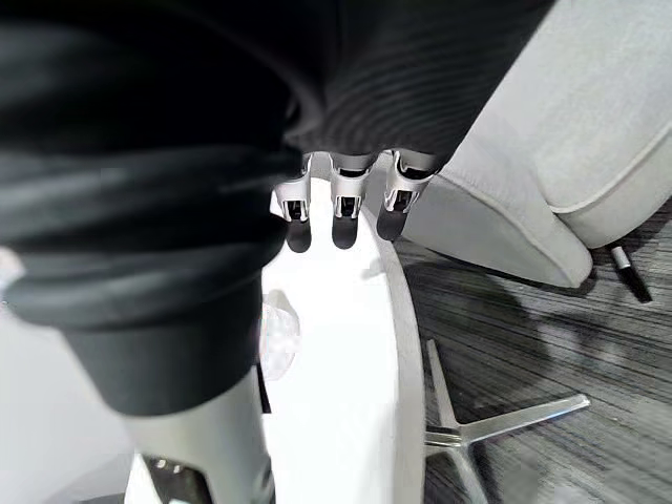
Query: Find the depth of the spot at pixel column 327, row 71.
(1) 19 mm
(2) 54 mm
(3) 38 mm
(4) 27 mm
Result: 2
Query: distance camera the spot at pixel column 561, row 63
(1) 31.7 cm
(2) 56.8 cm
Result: 1
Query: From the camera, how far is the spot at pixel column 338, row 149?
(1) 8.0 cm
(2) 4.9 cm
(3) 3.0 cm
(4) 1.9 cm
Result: 1
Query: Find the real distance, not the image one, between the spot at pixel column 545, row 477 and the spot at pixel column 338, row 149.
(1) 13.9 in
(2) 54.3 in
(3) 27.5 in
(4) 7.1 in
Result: 3
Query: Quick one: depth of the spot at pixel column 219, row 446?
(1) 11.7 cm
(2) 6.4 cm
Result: 2
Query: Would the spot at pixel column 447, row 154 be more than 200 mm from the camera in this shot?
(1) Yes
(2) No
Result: 2
